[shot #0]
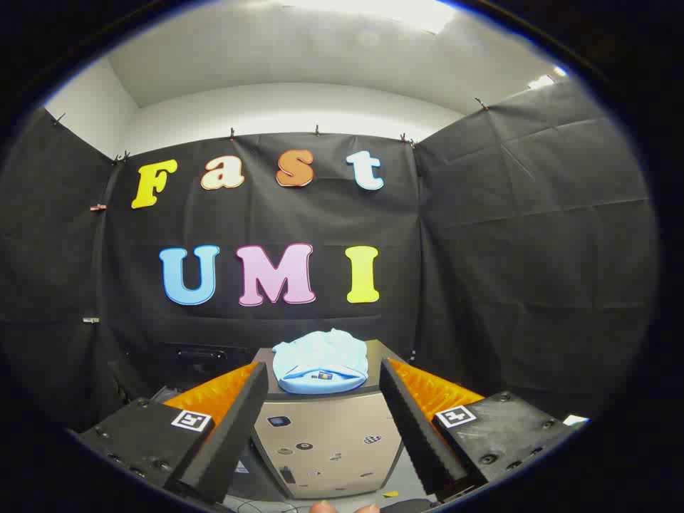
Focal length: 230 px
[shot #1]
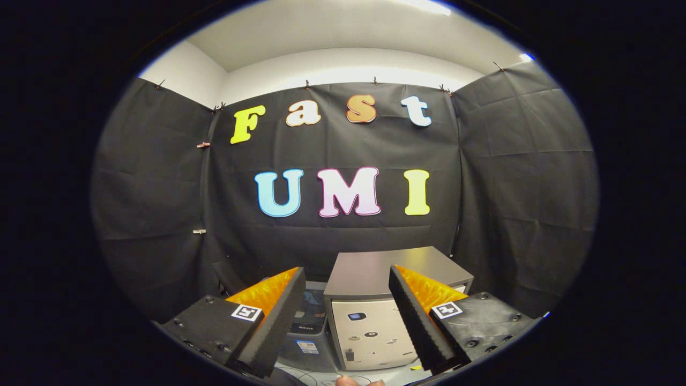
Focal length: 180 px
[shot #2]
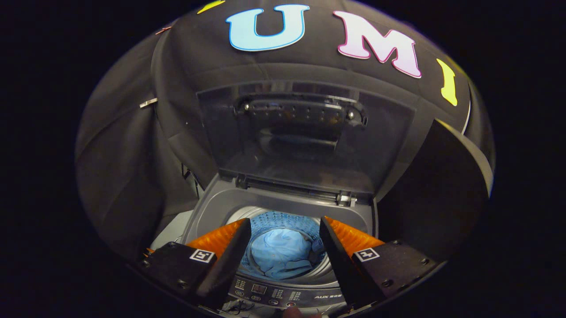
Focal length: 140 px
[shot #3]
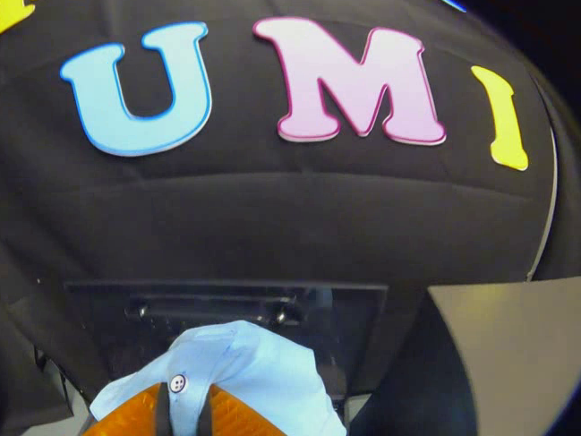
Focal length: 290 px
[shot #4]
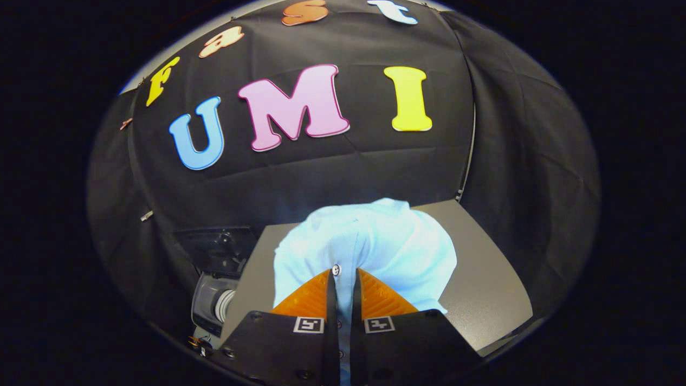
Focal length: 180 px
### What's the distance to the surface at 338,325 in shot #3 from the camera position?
27.6 cm

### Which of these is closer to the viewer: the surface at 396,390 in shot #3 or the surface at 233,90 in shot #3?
The surface at 396,390 in shot #3

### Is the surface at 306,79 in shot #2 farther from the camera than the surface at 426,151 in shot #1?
No

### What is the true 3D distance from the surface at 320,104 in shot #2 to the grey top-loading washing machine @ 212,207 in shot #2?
30.3 cm

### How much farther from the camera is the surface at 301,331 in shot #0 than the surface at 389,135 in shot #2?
82.0 cm

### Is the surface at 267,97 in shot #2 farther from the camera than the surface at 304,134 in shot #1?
No

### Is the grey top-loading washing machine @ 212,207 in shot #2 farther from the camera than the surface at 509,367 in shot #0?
No

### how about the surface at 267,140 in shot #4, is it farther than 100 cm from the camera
No

